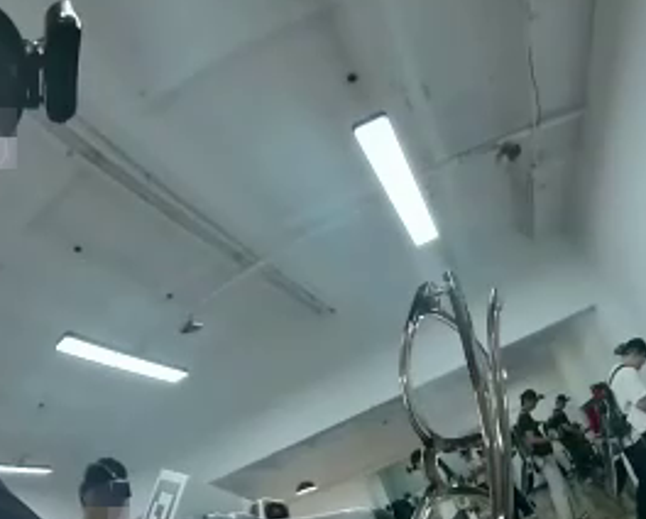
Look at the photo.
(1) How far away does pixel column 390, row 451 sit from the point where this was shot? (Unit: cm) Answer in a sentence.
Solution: Measured from the camera, pixel column 390, row 451 is 446.1 centimetres away.
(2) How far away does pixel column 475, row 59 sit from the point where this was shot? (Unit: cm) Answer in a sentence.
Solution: Measured from the camera, pixel column 475, row 59 is 221.9 centimetres away.
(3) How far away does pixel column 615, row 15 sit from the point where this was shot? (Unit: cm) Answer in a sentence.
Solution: Measured from the camera, pixel column 615, row 15 is 149.8 centimetres away.
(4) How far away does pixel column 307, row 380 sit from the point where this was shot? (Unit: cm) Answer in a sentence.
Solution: Measured from the camera, pixel column 307, row 380 is 405.2 centimetres away.
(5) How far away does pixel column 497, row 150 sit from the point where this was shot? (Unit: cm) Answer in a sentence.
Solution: Measured from the camera, pixel column 497, row 150 is 239.7 centimetres away.
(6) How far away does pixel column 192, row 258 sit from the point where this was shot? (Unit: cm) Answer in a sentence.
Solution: Measured from the camera, pixel column 192, row 258 is 349.9 centimetres away.
